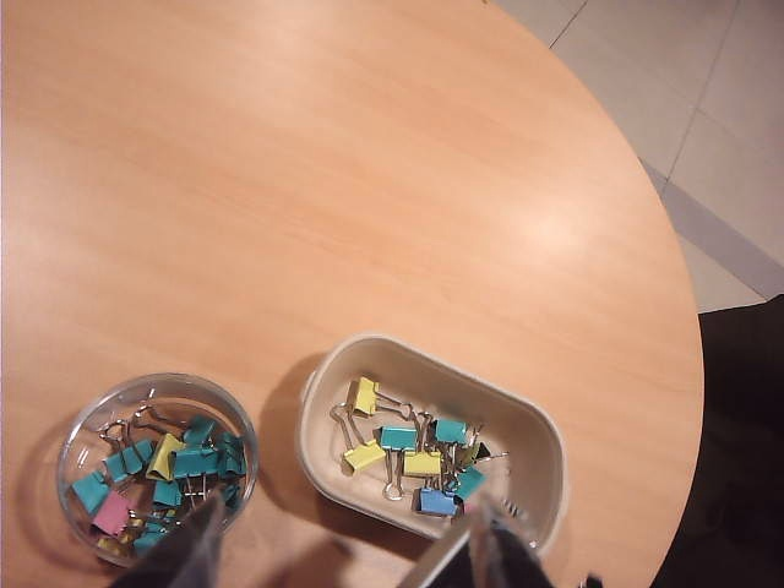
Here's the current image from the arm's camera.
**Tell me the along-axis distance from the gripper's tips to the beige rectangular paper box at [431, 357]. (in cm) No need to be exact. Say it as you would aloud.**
twenty-five centimetres

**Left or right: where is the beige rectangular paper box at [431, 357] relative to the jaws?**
right

